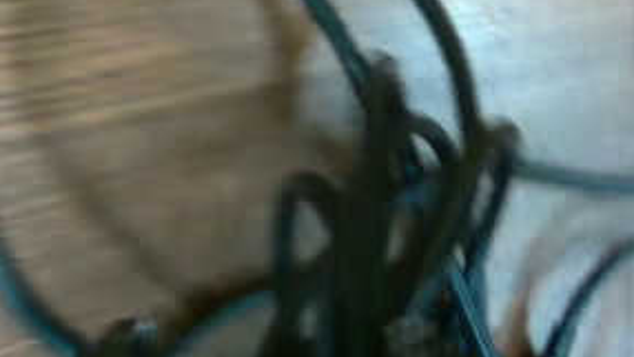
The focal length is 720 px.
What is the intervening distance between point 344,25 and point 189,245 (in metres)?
0.069

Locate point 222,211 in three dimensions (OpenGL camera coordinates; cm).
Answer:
(-2.4, -0.8, -18.0)

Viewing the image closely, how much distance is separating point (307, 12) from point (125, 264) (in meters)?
0.077

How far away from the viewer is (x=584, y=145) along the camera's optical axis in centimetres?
24.1

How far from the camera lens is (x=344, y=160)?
196 millimetres

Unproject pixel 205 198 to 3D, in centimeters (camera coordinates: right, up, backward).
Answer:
(-2.8, -0.5, -17.8)

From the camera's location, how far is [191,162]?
17.4 cm

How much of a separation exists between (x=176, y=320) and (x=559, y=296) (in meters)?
0.132

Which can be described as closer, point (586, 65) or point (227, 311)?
point (227, 311)

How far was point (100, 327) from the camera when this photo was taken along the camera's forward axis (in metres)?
0.169

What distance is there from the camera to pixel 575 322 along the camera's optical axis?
0.249 metres

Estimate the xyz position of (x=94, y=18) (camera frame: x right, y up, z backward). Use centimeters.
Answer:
(-5.0, 3.6, -15.8)

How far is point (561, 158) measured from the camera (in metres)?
0.237

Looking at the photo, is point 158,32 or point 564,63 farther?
point 564,63

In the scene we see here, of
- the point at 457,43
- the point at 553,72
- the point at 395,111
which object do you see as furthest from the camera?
the point at 553,72

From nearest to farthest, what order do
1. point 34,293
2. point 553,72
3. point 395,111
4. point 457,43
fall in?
point 34,293 → point 395,111 → point 457,43 → point 553,72

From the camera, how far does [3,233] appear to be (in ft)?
0.509

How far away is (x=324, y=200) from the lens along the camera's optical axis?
0.625 feet

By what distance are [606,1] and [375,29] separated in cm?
9.2

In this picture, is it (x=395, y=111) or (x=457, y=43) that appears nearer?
(x=395, y=111)

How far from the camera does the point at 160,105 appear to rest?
0.168 m

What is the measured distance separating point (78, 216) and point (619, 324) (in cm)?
19.2

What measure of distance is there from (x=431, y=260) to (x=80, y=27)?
0.298 feet
